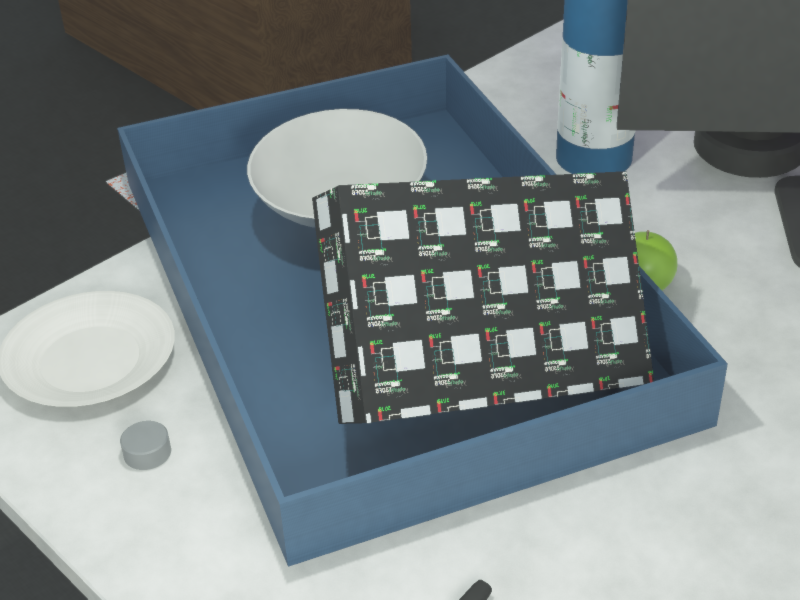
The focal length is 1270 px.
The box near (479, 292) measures 0.188 metres across.
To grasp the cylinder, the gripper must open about 0.042 metres.
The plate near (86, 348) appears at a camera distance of 1.230 metres.
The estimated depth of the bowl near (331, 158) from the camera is 1.364 metres.
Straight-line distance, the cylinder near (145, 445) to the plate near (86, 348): 0.173 metres.
